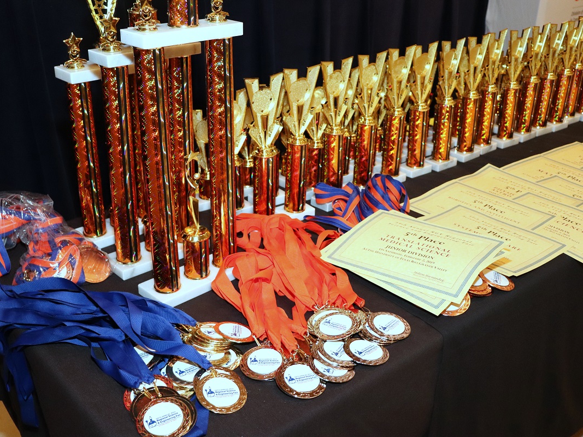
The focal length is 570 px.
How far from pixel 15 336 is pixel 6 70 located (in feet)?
2.66

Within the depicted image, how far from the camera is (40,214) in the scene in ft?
3.28

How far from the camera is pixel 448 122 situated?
4.67 ft

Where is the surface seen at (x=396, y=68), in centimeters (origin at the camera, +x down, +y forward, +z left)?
(-34, 127, -24)

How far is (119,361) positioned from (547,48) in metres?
1.43

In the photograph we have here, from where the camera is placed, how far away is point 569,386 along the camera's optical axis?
1.15 metres

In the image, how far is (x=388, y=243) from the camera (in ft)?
3.35

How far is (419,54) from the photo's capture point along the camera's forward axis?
4.25 ft

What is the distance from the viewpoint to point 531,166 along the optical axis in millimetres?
1435

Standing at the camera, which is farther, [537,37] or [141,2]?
[537,37]

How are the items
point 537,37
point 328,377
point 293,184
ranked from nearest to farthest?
point 328,377
point 293,184
point 537,37

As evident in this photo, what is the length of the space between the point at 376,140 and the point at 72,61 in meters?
0.70

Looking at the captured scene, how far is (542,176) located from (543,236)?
0.34 m

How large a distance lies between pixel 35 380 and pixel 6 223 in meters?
0.31

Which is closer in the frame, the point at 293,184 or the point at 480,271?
the point at 480,271

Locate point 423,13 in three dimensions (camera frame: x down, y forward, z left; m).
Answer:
(-0.79, 2.18, -0.51)

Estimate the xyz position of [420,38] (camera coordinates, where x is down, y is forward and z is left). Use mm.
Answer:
(-704, 2211, -504)

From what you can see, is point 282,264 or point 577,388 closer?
point 282,264

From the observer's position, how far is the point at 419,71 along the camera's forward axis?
130cm

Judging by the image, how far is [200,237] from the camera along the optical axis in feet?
2.94

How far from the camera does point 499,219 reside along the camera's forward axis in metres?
1.18

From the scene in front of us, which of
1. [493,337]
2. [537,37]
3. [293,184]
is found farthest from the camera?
[537,37]

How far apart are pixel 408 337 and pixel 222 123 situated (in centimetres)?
44
